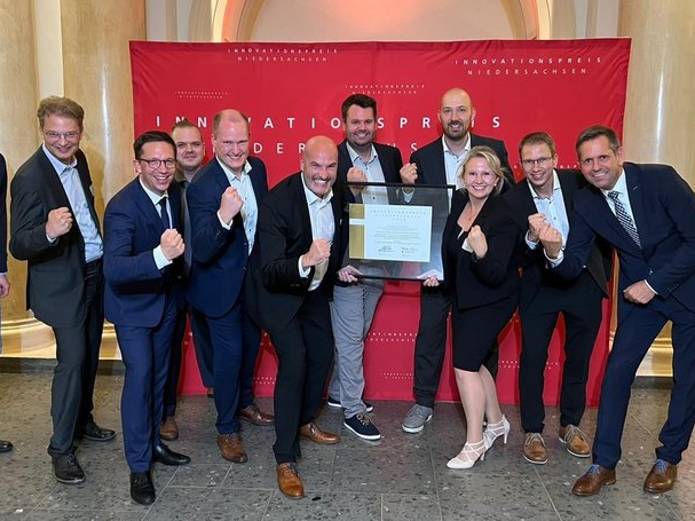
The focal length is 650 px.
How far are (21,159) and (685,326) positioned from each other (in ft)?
17.0

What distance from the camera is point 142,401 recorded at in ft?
10.5

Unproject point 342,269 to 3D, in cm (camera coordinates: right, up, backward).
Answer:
(-3, -5, -386)

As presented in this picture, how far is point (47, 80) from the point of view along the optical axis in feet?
20.0

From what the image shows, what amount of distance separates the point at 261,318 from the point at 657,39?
3949 millimetres

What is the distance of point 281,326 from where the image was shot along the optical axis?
337 cm

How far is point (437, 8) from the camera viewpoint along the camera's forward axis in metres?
10.3

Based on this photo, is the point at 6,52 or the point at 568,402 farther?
the point at 6,52

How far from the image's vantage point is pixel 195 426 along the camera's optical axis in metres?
4.32

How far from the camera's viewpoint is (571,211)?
3.70 meters

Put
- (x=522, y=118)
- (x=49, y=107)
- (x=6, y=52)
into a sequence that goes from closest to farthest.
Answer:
(x=49, y=107) → (x=522, y=118) → (x=6, y=52)

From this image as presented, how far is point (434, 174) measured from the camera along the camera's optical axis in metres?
4.15

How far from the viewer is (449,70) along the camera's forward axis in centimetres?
461

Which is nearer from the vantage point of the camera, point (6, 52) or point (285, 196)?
point (285, 196)

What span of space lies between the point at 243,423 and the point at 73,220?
1774mm

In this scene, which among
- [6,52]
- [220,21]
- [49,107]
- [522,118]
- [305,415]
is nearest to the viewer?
[49,107]

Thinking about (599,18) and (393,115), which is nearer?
(393,115)

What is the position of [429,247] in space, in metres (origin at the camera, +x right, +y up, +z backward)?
(0.48, 0.07, -3.82)

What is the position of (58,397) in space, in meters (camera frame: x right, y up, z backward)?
(-1.54, -0.73, -3.44)

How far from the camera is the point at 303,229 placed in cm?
339

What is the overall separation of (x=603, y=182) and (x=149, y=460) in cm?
266

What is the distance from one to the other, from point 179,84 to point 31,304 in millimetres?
1998

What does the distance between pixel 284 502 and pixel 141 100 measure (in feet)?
9.78
